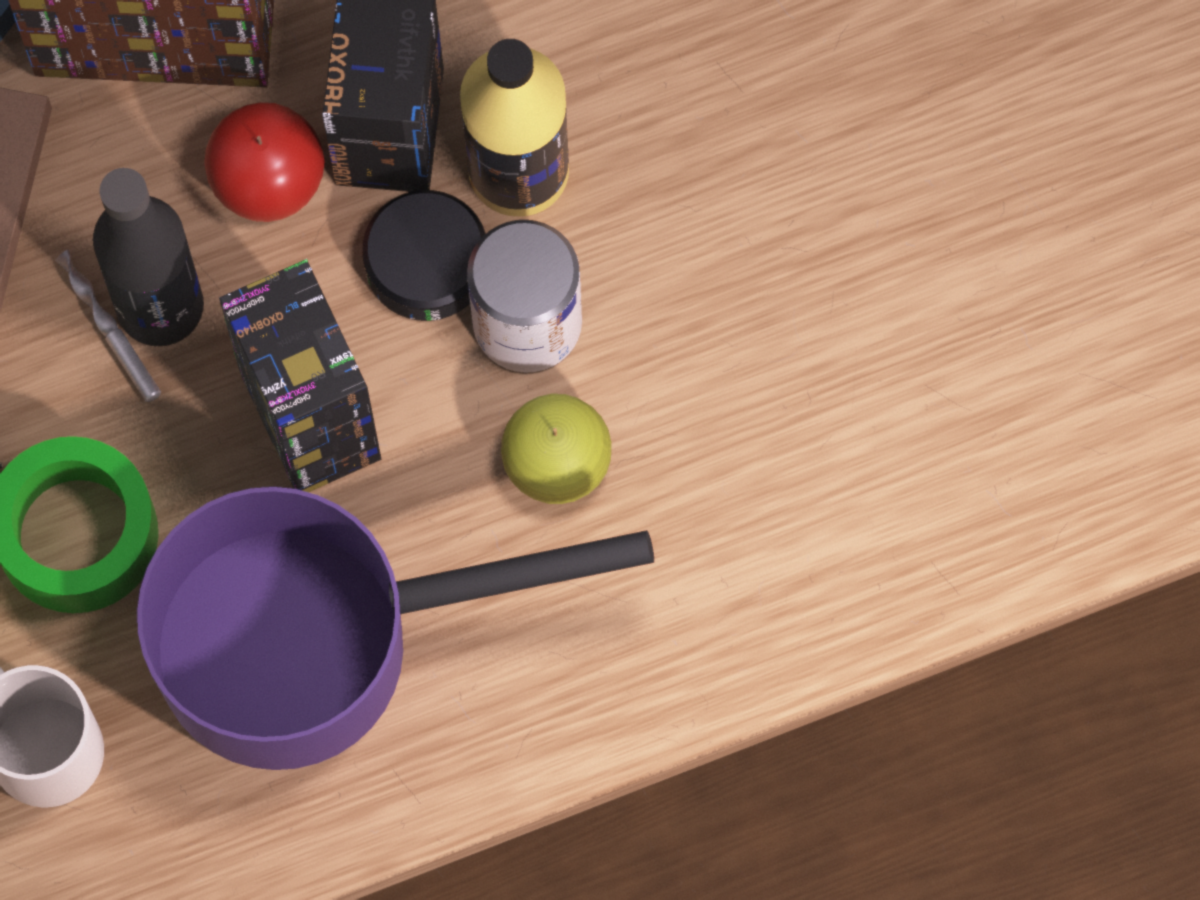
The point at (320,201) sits 3.20 metres from the camera.
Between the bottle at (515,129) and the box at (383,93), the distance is 0.09 metres.
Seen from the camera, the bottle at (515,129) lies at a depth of 3.05 metres.
